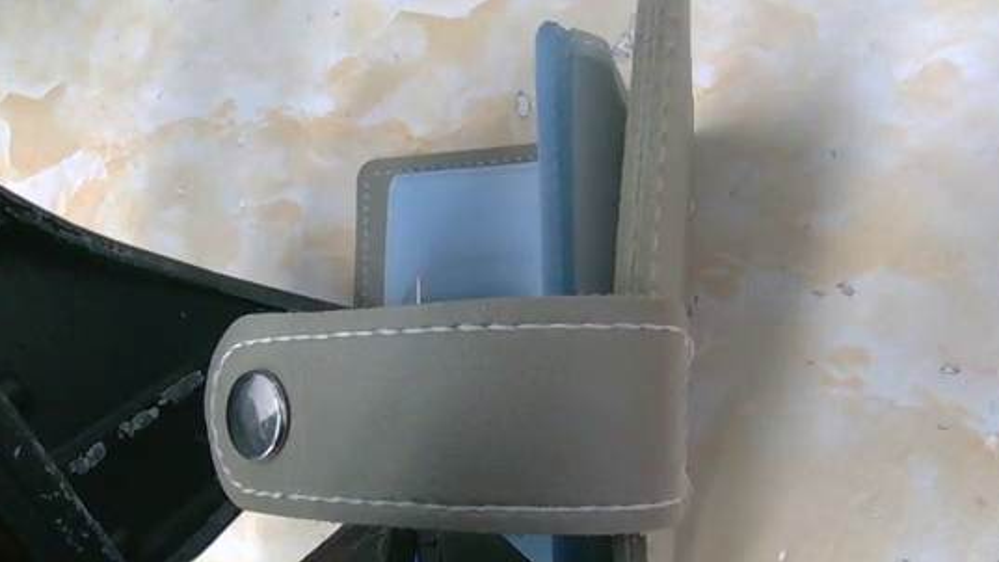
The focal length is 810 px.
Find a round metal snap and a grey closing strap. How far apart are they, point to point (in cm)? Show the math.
Round metal snap: at (257, 401), depth ≈ 9.1 cm
Grey closing strap: at (482, 415), depth ≈ 8.3 cm
Difference across the image ≈ 2.5 cm
Depth difference = 9.1 - 8.3 = 0.8 cm
Distance = sqrt(difference across the image^2 + depth difference^2) = sqrt(2.5^2 + 0.8^2) = 2.6 cm
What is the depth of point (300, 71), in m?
0.207
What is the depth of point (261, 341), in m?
0.091
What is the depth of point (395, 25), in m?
0.194
